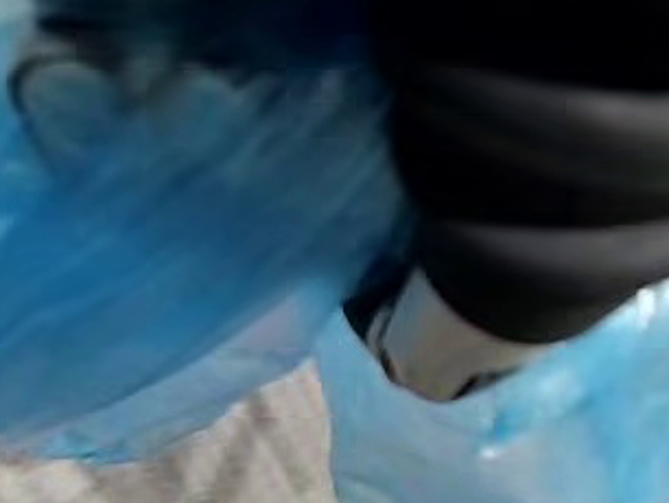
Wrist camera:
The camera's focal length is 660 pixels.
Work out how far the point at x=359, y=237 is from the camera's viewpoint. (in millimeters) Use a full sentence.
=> The distance from the camera to the point at x=359, y=237 is 88 millimeters.
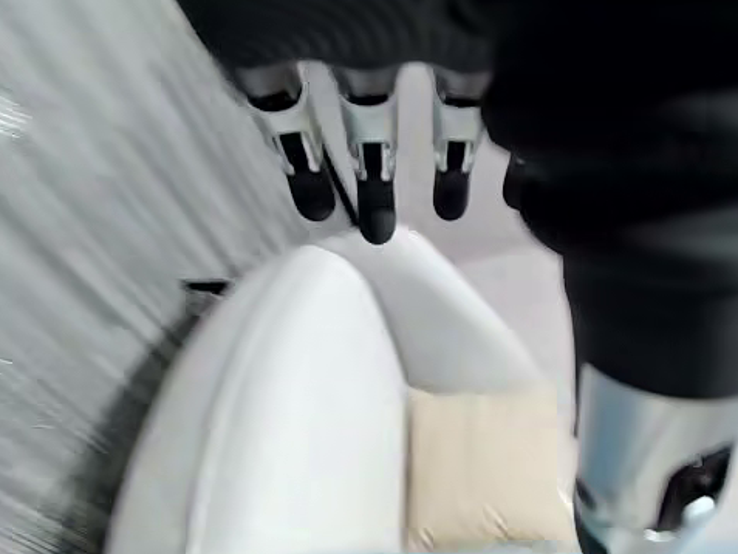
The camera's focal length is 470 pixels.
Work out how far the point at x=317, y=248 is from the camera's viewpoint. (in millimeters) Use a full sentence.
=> The distance from the camera to the point at x=317, y=248 is 868 millimeters.
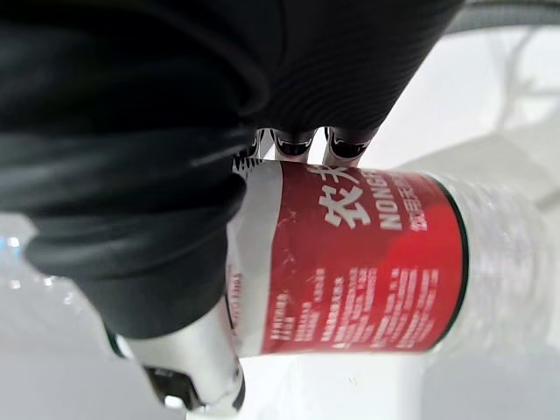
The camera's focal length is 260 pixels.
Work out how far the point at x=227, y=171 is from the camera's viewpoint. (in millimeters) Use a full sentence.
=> The distance from the camera to the point at x=227, y=171 is 62 millimeters.
